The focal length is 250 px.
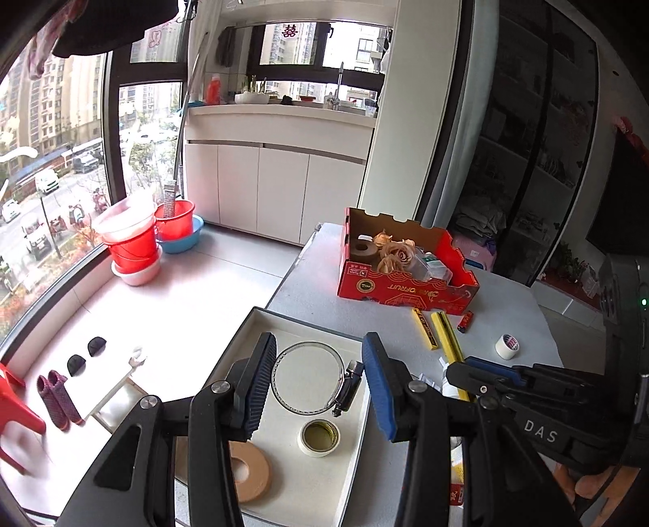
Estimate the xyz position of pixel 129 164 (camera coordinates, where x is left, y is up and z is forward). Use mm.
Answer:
(1142, 675, 1066)

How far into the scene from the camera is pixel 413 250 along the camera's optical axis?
1.871 feet

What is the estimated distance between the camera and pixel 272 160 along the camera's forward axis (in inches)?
47.91

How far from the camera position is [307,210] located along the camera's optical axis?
1343 millimetres

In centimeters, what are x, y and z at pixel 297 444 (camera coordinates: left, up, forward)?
(2.6, -20.9, 25.9)

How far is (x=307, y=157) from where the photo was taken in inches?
45.75

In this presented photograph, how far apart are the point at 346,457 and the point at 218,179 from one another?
1533mm

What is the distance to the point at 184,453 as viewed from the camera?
21.4 cm

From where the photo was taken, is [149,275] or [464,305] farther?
[149,275]

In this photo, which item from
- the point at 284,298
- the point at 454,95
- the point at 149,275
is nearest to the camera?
the point at 284,298

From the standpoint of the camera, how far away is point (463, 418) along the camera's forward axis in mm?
61

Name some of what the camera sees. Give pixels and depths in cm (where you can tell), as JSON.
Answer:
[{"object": "knife", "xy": [444, 334], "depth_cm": 17.5}, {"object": "metal hose clamp", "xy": [283, 357]}, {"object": "white tray", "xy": [259, 320], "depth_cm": 40.1}, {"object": "white tape roll", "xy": [319, 437], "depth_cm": 26.8}, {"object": "beige tape roll", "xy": [252, 472], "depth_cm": 20.9}]

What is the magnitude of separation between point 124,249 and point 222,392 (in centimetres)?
129.5

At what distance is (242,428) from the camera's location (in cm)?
6.2

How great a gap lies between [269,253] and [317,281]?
3.349 feet

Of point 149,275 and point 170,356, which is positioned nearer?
point 170,356

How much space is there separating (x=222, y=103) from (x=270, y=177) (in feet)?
2.102

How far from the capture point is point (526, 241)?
1241 mm
